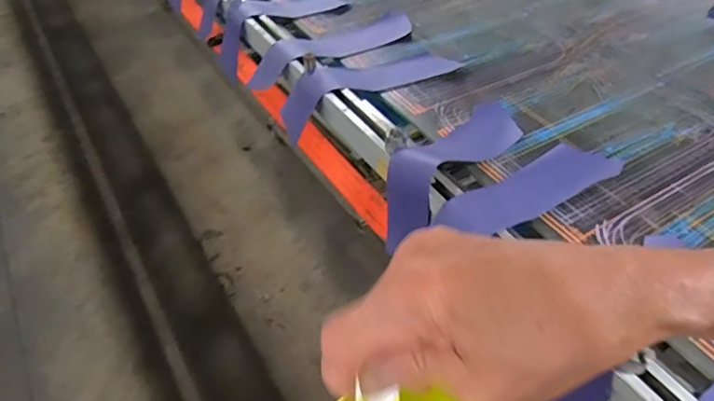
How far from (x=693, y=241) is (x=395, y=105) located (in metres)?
0.53

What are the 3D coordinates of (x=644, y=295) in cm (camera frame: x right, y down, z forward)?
(10.3, 3.4, 18.9)

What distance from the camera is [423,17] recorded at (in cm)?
123.8

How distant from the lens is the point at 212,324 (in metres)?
1.32

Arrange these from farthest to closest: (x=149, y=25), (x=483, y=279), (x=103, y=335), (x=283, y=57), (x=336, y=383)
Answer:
(x=149, y=25) → (x=103, y=335) → (x=283, y=57) → (x=336, y=383) → (x=483, y=279)

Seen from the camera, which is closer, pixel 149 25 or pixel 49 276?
pixel 49 276

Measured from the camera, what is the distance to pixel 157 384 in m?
1.27

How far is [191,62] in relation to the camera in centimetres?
227.7

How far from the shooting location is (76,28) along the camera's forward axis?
91.85 inches

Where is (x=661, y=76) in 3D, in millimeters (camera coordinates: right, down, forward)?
(613, -249, 1059)

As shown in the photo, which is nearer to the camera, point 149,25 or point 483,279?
point 483,279

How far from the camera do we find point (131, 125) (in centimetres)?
192.5

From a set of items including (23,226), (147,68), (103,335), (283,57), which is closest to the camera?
(283,57)

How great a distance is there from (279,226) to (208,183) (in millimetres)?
290

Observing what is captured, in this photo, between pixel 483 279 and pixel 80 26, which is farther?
pixel 80 26

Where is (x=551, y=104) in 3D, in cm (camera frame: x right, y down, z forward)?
(37.2, -18.3, 100.6)

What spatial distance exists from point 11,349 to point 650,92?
1.57 m

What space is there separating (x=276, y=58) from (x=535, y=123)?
53.1 centimetres

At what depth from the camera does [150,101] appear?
6.567 ft

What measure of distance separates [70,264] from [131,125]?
615 mm

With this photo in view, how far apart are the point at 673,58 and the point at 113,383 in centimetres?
147.1

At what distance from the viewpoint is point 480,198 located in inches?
31.56

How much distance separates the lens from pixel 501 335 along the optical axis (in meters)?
0.19
